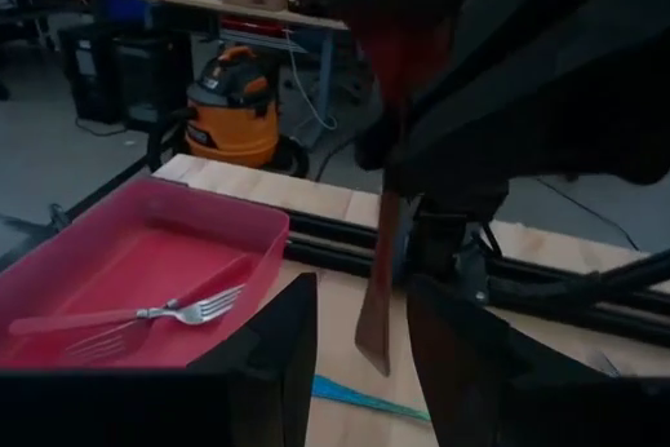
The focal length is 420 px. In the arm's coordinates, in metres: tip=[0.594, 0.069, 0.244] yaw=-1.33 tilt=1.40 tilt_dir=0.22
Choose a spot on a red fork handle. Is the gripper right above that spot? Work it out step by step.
Red fork handle: at (27, 326)
Where the gripper would land: (371, 297)
Offset right in the picture ≈ -0.246 m
Offset up in the picture ≈ 0.178 m, ignoring height (the point only appears below the landing spot because of the viewpoint)
Picture right, in the arm's axes = (cos(yaw), sin(yaw)) = (cos(-1.33), sin(-1.33)) = (0.238, -0.971)
Picture up, in the arm's axes = (-sin(yaw), cos(yaw)) = (0.971, 0.238)
Move = offset right * picture right + offset up * picture up = -0.246 * (0.238, -0.971) + 0.178 * (0.971, 0.238) = (0.114, 0.281) m
Goal = tip + move = (0.594, 0.069) + (0.114, 0.281) = (0.708, 0.350) m
Length of the move = sqrt(0.114^2 + 0.281^2) = 0.303 m
Lined up (within 0.02 m)? 0.303 >= 0.02, so no
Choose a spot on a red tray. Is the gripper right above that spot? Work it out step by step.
Red tray: at (163, 234)
Where the gripper would land: (371, 297)
Offset right in the picture ≈ -0.185 m
Offset up in the picture ≈ 0.336 m
Picture right, in the arm's axes = (cos(yaw), sin(yaw)) = (cos(-1.33), sin(-1.33)) = (0.238, -0.971)
Picture up, in the arm's axes = (-sin(yaw), cos(yaw)) = (0.971, 0.238)
Move = offset right * picture right + offset up * picture up = -0.185 * (0.238, -0.971) + 0.336 * (0.971, 0.238) = (0.282, 0.260) m
Goal = tip + move = (0.594, 0.069) + (0.282, 0.260) = (0.876, 0.329) m
Length of the move = sqrt(0.282^2 + 0.260^2) = 0.384 m
Lined up (within 0.02 m)? 0.384 >= 0.02, so no
